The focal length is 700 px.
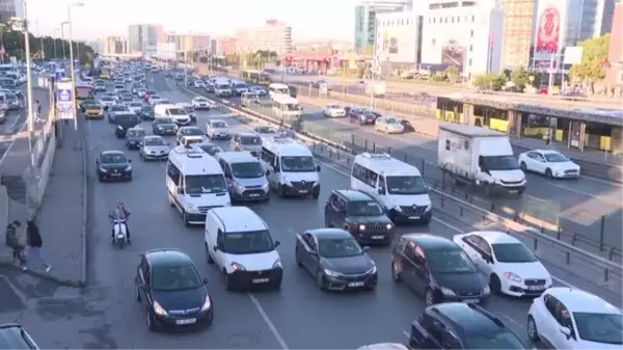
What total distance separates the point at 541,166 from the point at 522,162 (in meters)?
1.80

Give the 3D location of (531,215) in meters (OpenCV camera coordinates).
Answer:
(7.96, 1.47, 25.47)

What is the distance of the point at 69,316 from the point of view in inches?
633

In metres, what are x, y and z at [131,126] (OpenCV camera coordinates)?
(-12.86, -3.48, 50.16)

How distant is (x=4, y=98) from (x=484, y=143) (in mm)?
45726

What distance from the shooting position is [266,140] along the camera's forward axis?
1283 inches

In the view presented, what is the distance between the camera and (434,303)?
1647 centimetres

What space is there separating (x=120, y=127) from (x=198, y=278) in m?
35.8

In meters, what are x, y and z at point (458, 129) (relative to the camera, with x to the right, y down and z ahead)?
(6.95, -2.16, 33.25)

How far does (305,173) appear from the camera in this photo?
29812 mm

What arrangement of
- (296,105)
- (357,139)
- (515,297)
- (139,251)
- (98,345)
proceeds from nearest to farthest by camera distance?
1. (98,345)
2. (515,297)
3. (139,251)
4. (357,139)
5. (296,105)

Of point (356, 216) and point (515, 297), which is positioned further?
point (356, 216)

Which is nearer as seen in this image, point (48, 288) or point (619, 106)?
point (48, 288)

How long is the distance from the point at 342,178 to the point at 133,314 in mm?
20249

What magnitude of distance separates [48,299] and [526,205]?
16750 millimetres

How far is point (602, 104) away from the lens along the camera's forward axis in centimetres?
5600

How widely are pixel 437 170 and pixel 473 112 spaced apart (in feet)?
59.0

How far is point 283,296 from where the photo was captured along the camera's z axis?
58.0ft

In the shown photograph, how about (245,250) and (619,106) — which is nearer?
(245,250)

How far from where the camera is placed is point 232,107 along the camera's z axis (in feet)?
240

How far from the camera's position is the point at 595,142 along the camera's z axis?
4397 cm

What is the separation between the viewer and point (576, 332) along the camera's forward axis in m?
13.3

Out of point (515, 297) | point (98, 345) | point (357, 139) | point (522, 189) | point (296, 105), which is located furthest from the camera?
point (296, 105)
